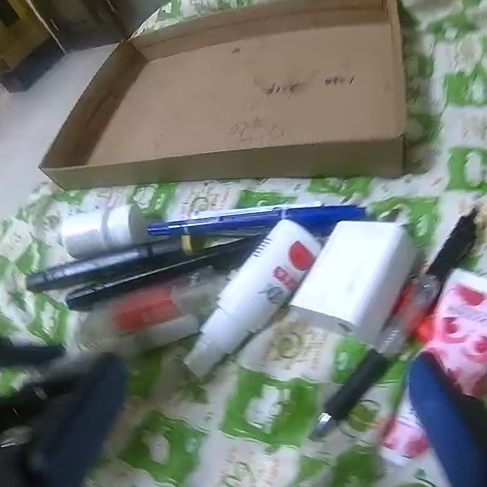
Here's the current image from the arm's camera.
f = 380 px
1. The white charger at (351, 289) should sit in the middle of the final image. Trimming is not allowed, only adding canvas: which side, right or left?
Right.
2. Which one, the black pen at (427, 286) or the white charger, is not the rightmost of the two?
The white charger.
3. To slide the black pen at (427, 286) away from the centre of the photo, which side of it should I push, left or right?
Left.
